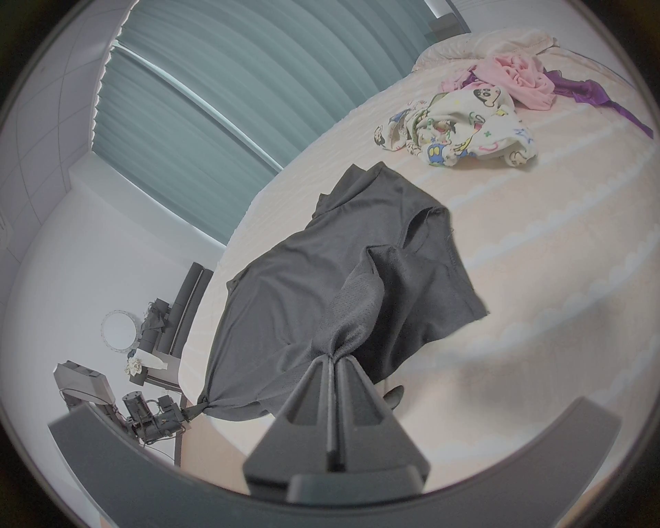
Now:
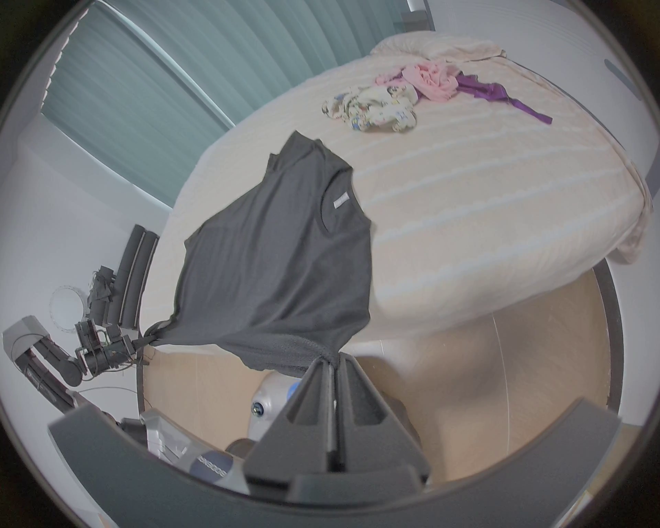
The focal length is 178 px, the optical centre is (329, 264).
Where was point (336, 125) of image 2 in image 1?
[401, 159]
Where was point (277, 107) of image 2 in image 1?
[321, 145]
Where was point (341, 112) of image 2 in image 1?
[404, 140]
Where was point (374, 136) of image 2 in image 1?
[475, 176]
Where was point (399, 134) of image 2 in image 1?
[518, 172]
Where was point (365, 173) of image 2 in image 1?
[481, 264]
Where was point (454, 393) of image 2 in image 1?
out of view
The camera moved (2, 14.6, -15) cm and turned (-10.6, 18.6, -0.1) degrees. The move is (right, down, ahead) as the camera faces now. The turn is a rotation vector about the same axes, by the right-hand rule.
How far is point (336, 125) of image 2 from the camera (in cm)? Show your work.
Same point in image 1: (401, 159)
Lens distortion: too large to triangulate
Depth by eye: about 42.9 cm
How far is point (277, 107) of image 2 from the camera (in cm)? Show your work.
Same point in image 1: (321, 145)
Lens distortion: too large to triangulate
Depth by eye: about 76.8 cm
